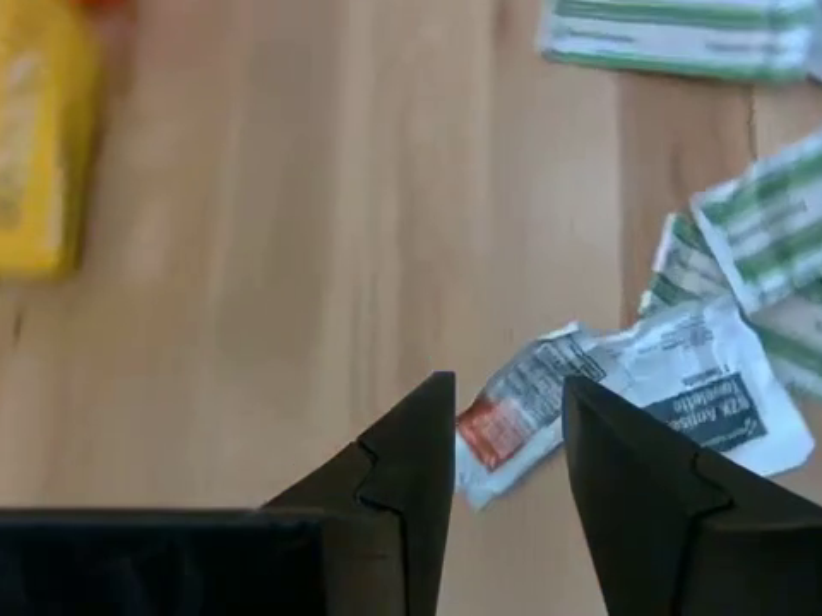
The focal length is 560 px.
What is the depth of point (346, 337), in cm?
18.7
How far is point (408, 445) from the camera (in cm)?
7.5
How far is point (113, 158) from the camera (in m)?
0.209
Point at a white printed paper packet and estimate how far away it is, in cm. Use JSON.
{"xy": [735, 40], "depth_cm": 18.9}
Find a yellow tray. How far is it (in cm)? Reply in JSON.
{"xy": [23, 40], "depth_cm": 16.4}
